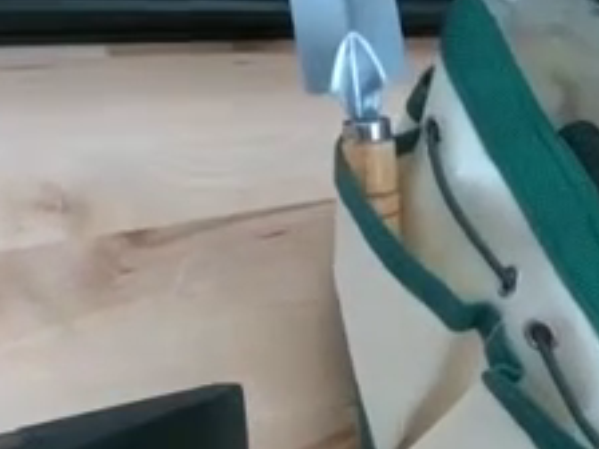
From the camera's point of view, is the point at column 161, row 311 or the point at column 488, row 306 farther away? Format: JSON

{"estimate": "point at column 161, row 311"}

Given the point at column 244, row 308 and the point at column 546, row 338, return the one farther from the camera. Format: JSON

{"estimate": "point at column 244, row 308"}

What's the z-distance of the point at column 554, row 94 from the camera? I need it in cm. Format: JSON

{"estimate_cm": 30.7}

